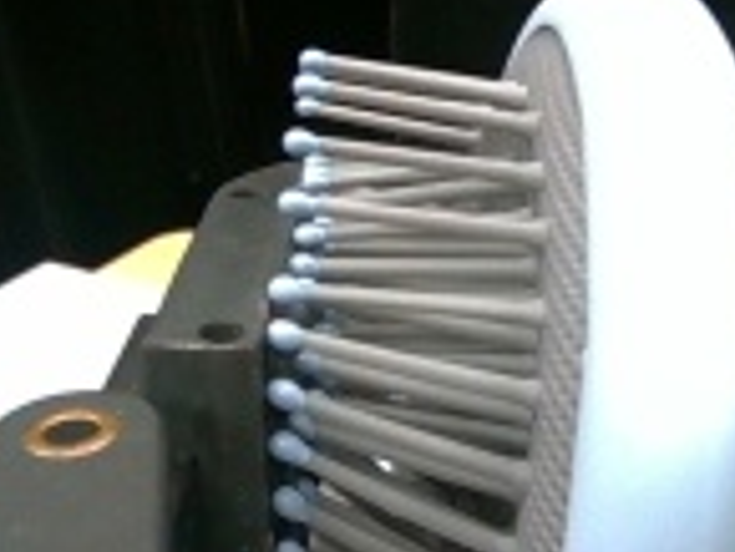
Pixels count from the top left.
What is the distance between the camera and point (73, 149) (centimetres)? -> Roughly 152.6 centimetres.
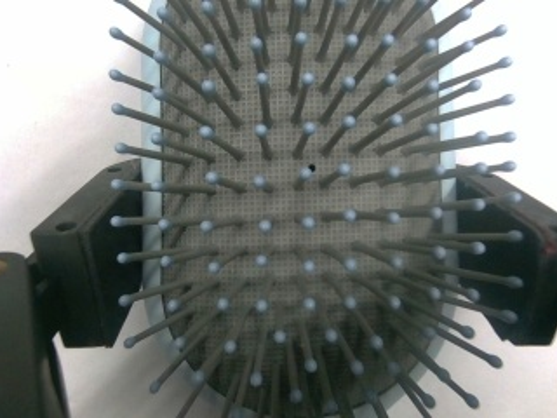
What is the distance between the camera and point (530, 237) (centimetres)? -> Roughly 6.5 centimetres.
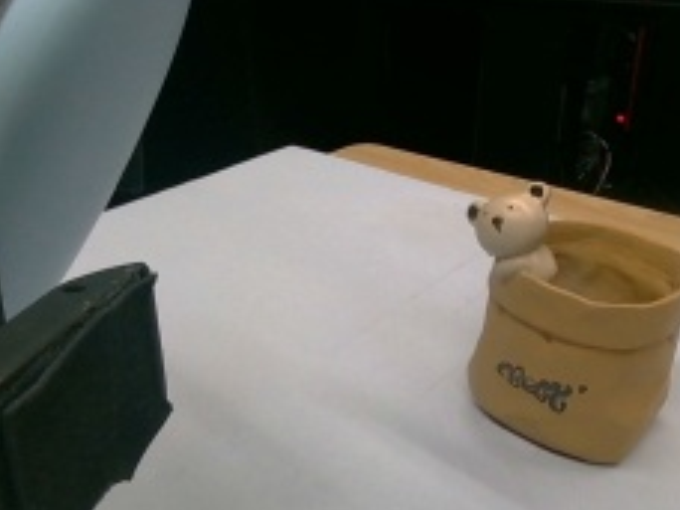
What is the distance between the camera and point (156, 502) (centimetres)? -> Roughly 25.4 centimetres.
